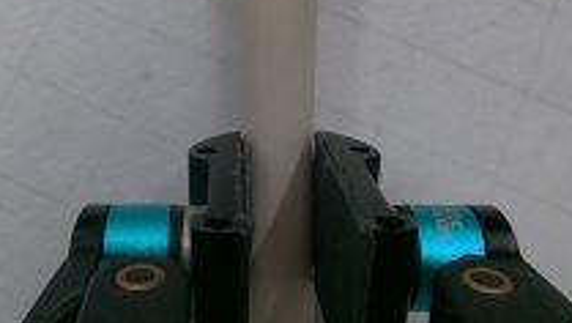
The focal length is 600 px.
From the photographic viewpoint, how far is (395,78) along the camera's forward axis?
12.5cm

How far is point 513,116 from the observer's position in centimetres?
12.6

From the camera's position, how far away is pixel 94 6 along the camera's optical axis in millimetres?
122

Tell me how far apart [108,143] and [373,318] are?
65 millimetres

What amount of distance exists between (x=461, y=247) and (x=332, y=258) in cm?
1.7

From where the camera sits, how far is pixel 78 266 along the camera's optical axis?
74 millimetres

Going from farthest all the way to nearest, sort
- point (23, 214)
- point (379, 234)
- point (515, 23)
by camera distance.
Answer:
1. point (515, 23)
2. point (23, 214)
3. point (379, 234)

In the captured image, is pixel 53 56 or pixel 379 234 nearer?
pixel 379 234

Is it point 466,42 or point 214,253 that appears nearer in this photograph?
point 214,253

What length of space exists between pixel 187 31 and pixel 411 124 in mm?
50

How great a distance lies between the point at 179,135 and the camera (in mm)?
117

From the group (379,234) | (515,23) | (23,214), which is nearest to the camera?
(379,234)

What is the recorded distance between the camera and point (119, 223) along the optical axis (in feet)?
0.252

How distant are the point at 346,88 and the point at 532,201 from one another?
0.042 meters

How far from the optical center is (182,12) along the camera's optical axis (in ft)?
0.405

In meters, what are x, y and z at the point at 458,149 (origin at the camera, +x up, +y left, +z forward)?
(0.003, -0.034, 0.123)

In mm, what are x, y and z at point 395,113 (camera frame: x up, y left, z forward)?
(10, -22, 123)

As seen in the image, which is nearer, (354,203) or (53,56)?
(354,203)

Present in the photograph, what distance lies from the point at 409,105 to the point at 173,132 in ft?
0.158

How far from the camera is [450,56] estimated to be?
12.8cm

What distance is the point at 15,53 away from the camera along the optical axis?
118 millimetres

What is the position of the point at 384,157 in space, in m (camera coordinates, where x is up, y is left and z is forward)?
(0.001, -0.019, 0.121)
